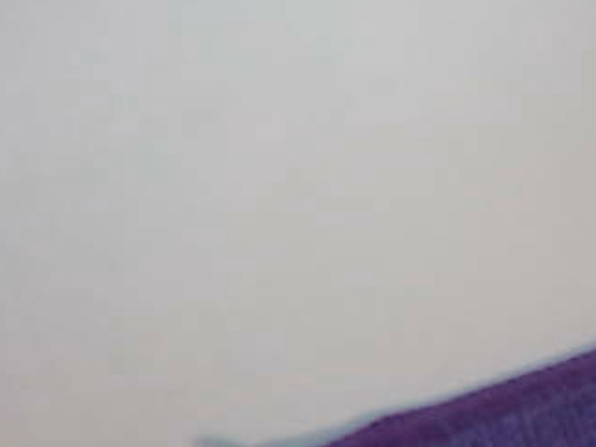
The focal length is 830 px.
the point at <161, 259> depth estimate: 11.0 cm.
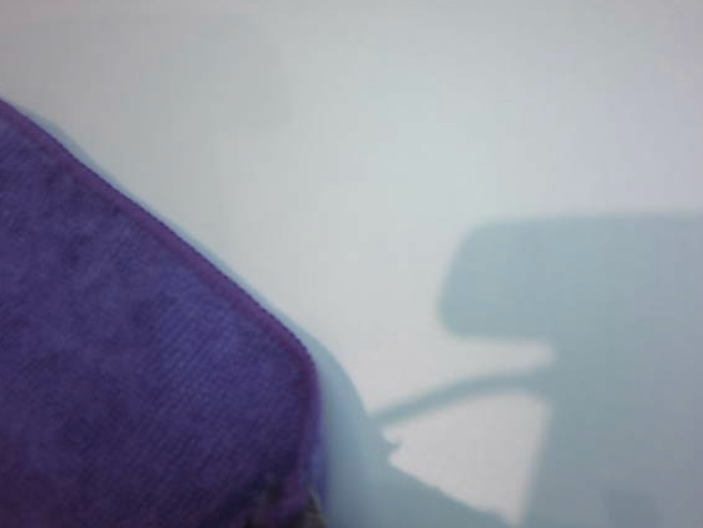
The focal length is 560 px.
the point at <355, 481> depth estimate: 12.5 cm.
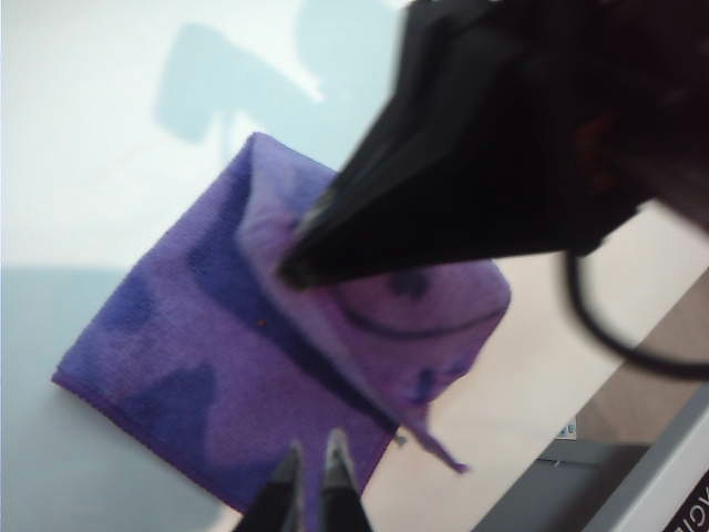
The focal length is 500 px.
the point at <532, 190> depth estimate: 12.7 cm.
